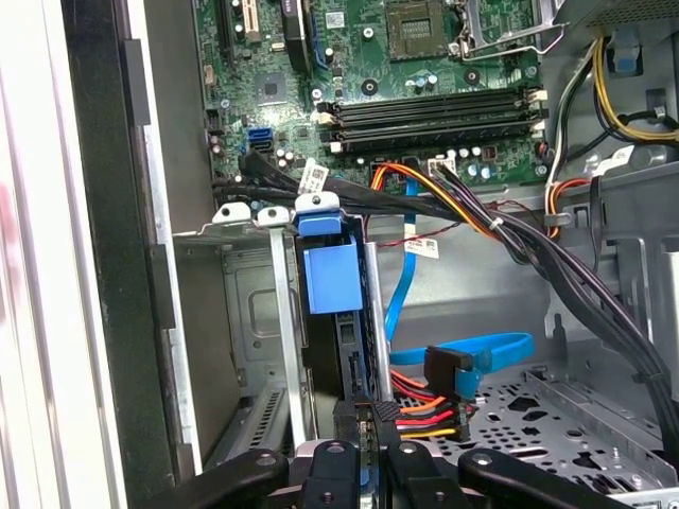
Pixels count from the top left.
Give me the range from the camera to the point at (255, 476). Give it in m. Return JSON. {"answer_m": 0.099}
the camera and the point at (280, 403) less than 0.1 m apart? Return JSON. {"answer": false}
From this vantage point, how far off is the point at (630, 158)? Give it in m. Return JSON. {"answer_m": 0.228}
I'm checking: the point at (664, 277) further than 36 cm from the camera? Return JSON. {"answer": false}
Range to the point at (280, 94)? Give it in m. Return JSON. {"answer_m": 0.305}
